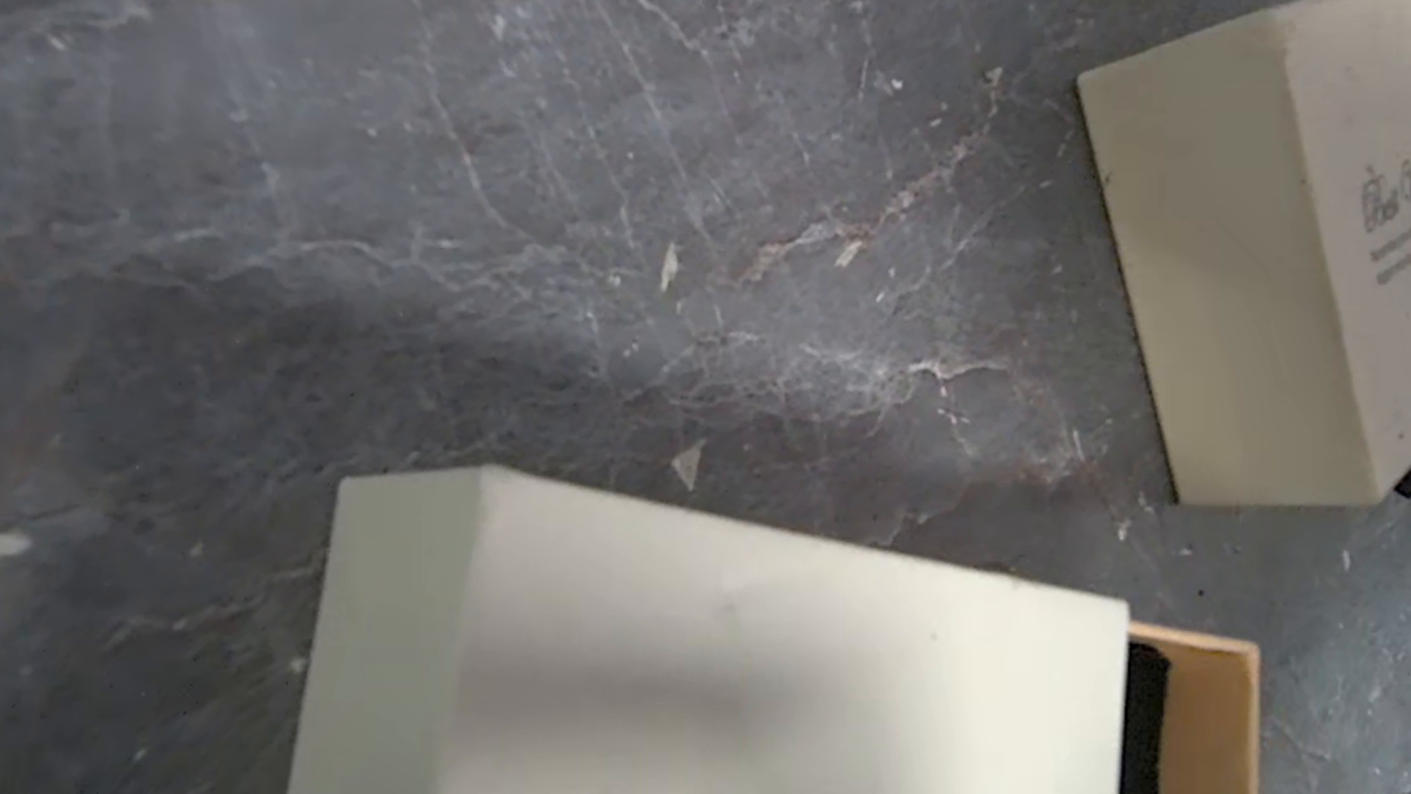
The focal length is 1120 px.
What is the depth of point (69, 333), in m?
0.105
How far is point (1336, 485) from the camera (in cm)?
19.0
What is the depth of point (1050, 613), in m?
0.133
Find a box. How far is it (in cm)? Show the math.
Location: (1290, 165)
Edge pixels: (1255, 16), (1372, 501)
Apparent size = sqrt((1372 - 1255)^2 + (501 - 16)^2) = 499 px
Physical size: about 7.7 cm
Distance = focal length * physical size / apparent size = 1120 * 7.7 / 499 = 17.3 cm
